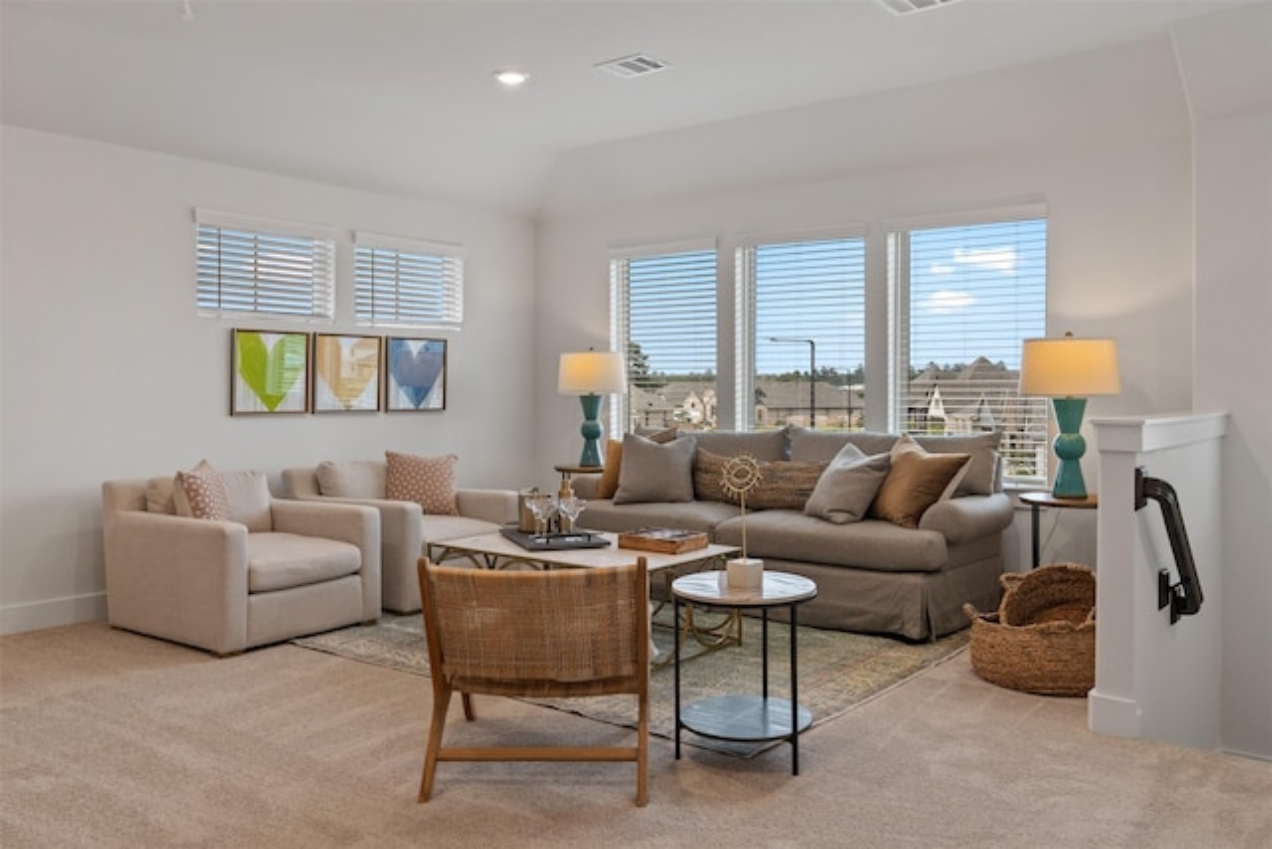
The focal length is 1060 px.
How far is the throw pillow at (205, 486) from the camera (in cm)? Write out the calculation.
Opposite edges: (201, 459), (201, 519)
Real span: about 28.9 cm
Span in pixels = 519 - 459 = 60 px
Distance from the camera = focal length * real span / span in pixels = 1060 * 28.9 / 60 = 510.6 cm
